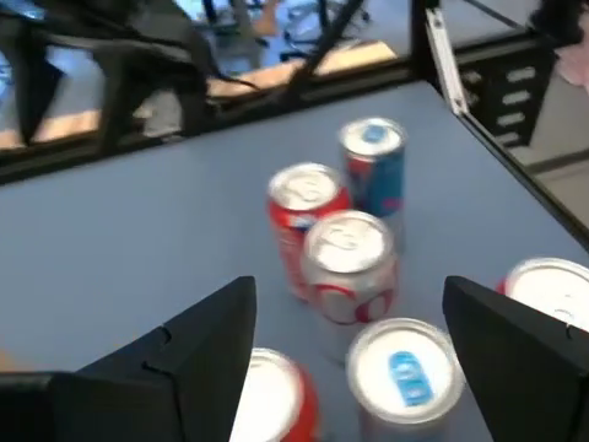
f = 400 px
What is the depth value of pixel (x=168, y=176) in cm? 57.7cm
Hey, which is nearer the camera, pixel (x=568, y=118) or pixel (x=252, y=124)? pixel (x=252, y=124)
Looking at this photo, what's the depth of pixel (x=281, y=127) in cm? 60.6cm
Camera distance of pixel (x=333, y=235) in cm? 27.9cm
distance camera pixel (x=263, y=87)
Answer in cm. 64.9cm
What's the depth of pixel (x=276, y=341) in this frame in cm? 36.9cm
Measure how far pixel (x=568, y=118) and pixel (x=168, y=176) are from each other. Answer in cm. 214.2cm
